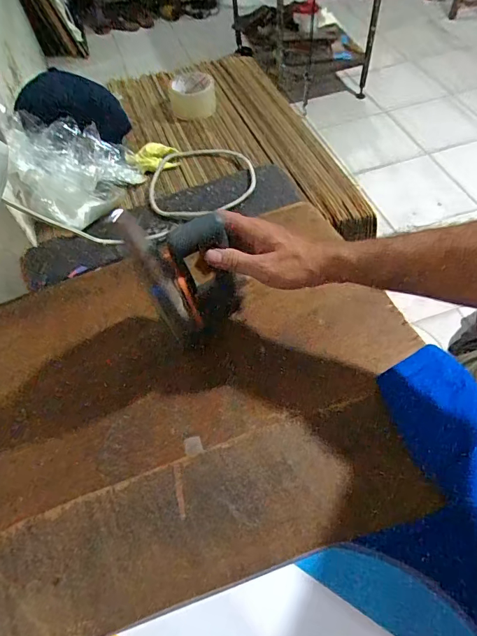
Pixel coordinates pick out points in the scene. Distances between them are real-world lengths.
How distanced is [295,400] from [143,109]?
69.7 centimetres

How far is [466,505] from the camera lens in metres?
0.414

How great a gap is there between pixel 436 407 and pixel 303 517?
196 millimetres

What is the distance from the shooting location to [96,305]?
571mm

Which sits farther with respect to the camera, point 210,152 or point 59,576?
point 210,152

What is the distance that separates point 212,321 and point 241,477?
0.193 meters

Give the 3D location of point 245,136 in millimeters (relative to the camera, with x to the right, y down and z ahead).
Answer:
(14, -350, 794)

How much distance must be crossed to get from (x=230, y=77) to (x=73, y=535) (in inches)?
36.37

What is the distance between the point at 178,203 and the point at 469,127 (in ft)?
6.364

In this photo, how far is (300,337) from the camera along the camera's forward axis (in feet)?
1.754

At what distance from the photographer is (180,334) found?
53.1 cm

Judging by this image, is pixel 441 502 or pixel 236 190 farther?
pixel 236 190

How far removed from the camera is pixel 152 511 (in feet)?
1.402

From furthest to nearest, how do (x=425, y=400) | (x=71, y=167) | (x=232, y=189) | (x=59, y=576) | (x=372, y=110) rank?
1. (x=372, y=110)
2. (x=232, y=189)
3. (x=71, y=167)
4. (x=425, y=400)
5. (x=59, y=576)

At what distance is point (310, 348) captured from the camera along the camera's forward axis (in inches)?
20.73

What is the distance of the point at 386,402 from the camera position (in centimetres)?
47.8

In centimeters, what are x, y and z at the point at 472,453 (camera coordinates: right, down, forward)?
(24.9, 14.4, 43.9)

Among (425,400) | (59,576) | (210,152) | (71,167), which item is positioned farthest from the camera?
(210,152)

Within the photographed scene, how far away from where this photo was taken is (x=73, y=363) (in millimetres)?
533

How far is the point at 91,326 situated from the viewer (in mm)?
557

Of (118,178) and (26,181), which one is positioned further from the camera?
(118,178)

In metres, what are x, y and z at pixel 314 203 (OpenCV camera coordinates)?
(0.124, -0.187, 0.671)

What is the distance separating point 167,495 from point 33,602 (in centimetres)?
15.6
